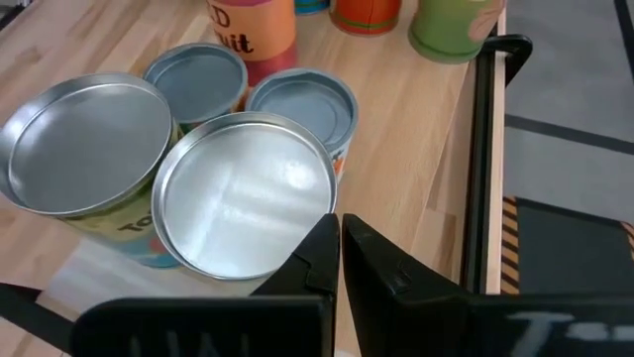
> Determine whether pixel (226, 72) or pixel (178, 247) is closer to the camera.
pixel (178, 247)
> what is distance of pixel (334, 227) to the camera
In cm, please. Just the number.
9.3
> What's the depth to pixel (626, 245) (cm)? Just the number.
118.8
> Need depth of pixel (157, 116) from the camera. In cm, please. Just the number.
13.4
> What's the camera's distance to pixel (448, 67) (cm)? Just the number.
28.4
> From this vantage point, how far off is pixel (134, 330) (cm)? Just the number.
3.5
